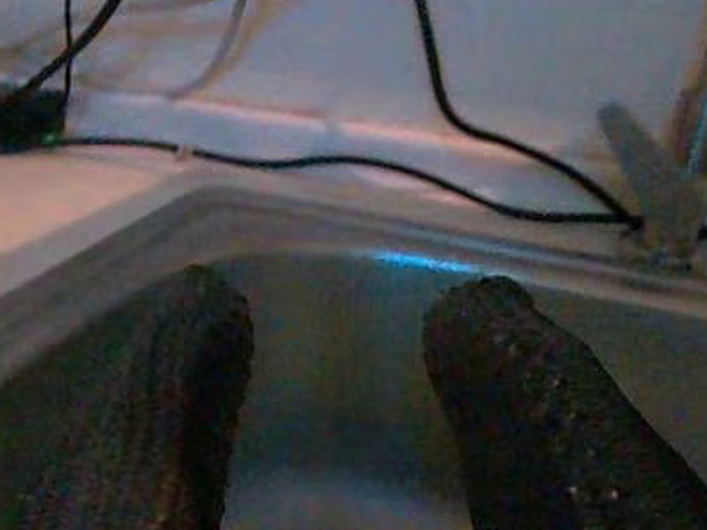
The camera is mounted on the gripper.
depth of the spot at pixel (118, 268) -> ~32.7 cm
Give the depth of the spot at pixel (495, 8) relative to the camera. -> ~40.2 cm
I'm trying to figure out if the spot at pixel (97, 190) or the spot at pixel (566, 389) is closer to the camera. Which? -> the spot at pixel (566, 389)
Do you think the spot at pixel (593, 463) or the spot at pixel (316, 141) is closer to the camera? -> the spot at pixel (593, 463)
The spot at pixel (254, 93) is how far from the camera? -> ~47.1 cm
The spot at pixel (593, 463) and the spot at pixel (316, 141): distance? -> ~41.6 cm
